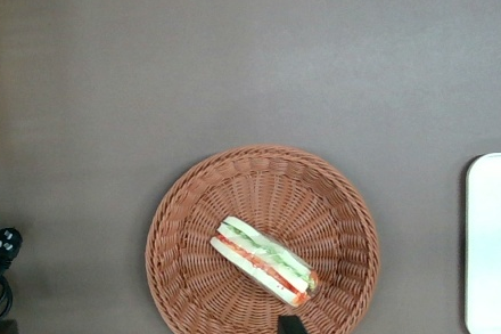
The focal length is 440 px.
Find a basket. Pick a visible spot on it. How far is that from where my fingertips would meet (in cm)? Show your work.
Where the fingertips would meet: pixel (171, 318), depth ~ 16.3 cm
Basket: pixel (281, 188), depth ~ 58.8 cm
Forward = object depth - fingertip depth = 58.8 - 16.3 = 42.5 cm
Right of the fingertips ~ 11.5 cm
Down from the fingertips ~ -3.7 cm
Total distance = sqrt(forward**2 + right**2 + down**2) = sqrt(42.5**2 + 11.5**2 + (-3.7)**2) = 44.2 cm
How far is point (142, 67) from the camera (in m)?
0.586
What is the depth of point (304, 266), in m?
0.490
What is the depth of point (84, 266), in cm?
61.6
